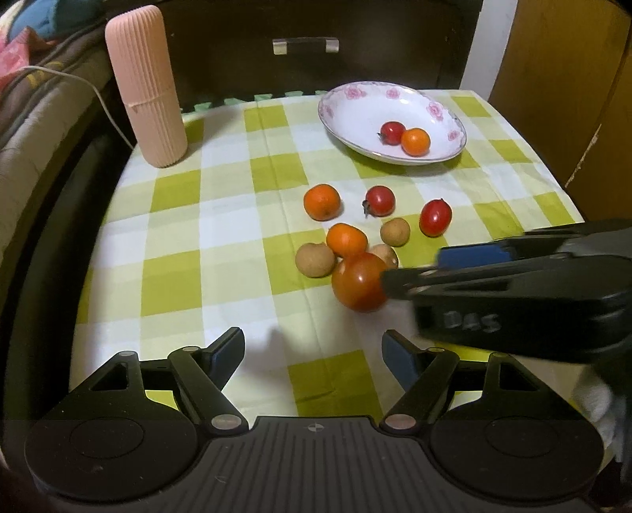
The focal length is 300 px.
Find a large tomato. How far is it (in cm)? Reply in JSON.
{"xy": [360, 282], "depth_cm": 19.6}
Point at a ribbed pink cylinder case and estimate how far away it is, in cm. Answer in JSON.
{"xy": [146, 87], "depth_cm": 20.9}
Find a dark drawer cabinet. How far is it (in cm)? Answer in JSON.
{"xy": [304, 43], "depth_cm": 31.5}
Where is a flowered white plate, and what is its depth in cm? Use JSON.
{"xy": [356, 107], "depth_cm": 35.4}
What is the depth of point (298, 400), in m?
0.185
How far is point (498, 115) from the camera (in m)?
0.384
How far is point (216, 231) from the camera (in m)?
0.257
